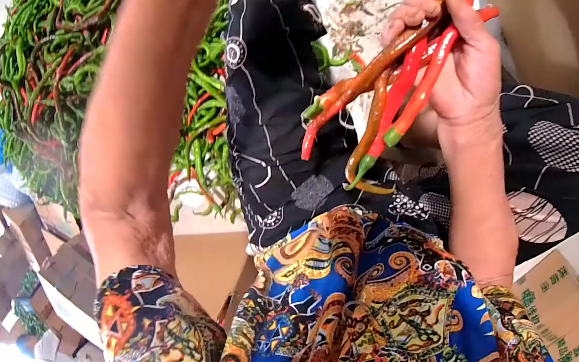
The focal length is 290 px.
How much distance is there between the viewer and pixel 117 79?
0.510 ft

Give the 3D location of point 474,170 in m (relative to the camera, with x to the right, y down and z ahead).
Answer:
(0.168, -0.012, 0.230)

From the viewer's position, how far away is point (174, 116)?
8.11 inches

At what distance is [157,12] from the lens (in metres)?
0.13

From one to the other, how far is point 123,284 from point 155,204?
0.07 metres

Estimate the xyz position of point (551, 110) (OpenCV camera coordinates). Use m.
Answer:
(0.257, -0.078, 0.197)

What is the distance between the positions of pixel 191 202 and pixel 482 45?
808 millimetres

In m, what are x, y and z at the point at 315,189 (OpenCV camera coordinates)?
(0.034, 0.011, 0.378)

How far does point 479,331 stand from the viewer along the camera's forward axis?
0.17m

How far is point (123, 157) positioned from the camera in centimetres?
18.1

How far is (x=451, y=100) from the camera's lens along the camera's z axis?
212mm

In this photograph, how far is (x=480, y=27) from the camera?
16.4 cm

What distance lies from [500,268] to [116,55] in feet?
1.30

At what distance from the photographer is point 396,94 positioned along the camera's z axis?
221 mm

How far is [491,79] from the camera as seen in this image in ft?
0.60
